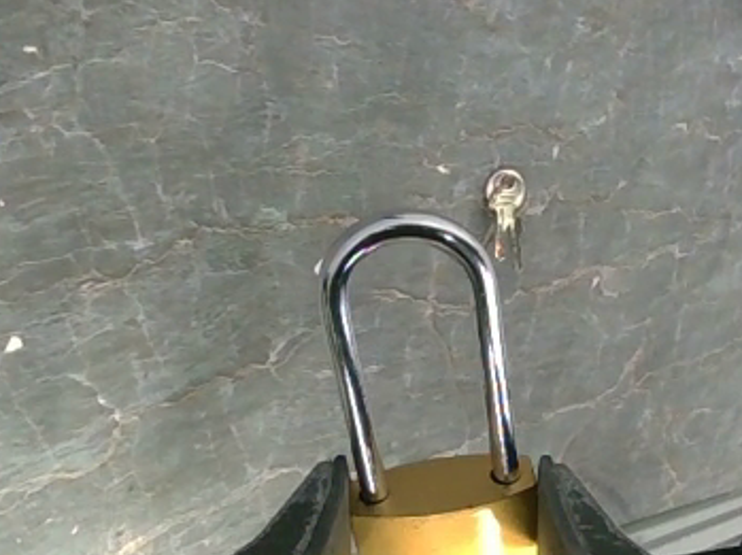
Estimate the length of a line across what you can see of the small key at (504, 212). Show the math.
Real span ≈ 3.5 cm
Opposite edges: (504, 169), (504, 258)
Span in the image = 258 - 169 = 89 px
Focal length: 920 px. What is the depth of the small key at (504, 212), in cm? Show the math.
Depth = focal length * real span / span in the image = 920 * 3.5 / 89 = 36.2 cm
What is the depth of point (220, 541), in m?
0.32
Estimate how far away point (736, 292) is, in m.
0.52
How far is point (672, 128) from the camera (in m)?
0.40
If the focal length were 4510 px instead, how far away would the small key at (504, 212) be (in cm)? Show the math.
Depth = focal length * real span / span in the image = 4510 * 3.5 / 89 = 177.4 cm
